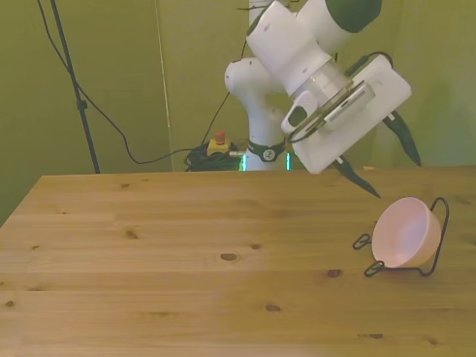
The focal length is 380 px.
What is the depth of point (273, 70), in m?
0.599
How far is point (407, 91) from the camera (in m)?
0.581
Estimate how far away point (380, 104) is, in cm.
59.0
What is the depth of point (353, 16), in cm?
56.9
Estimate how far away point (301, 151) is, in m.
0.618
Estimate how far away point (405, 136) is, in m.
0.599
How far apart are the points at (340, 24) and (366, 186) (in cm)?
25.4
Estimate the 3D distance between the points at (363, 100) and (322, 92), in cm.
7.1
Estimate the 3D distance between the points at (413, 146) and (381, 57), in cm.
14.7
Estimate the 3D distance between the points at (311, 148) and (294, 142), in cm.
3.1
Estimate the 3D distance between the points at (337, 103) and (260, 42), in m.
0.151
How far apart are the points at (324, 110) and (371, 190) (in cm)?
15.2
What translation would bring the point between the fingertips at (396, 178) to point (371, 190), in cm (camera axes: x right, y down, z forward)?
-4.1, 1.9, -0.1
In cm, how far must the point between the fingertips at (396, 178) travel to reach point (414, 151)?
5.0
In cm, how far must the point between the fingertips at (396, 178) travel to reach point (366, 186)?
5.1
